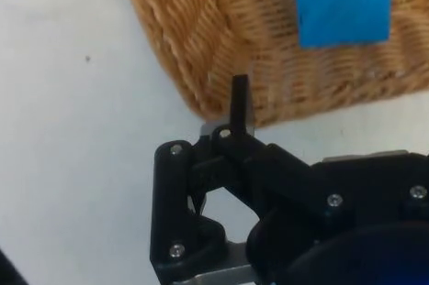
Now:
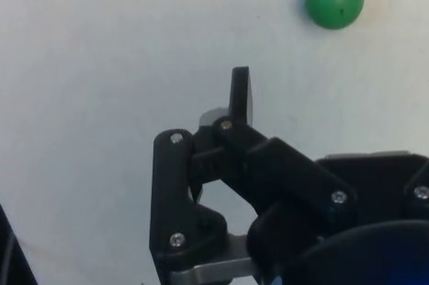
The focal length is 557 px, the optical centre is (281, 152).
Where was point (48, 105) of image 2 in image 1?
out of view
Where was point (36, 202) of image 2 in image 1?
out of view
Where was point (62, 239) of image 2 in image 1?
out of view
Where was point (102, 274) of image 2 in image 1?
out of view
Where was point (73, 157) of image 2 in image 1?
out of view
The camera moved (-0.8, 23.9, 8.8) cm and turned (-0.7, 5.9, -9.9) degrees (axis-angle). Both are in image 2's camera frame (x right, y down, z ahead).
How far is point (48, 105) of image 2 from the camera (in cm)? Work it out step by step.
Same point in image 1: out of view, so can't triangulate
Depth ~ 50.1 cm
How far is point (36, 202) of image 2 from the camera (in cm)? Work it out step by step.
Same point in image 1: out of view, so can't triangulate
Depth ~ 56.7 cm
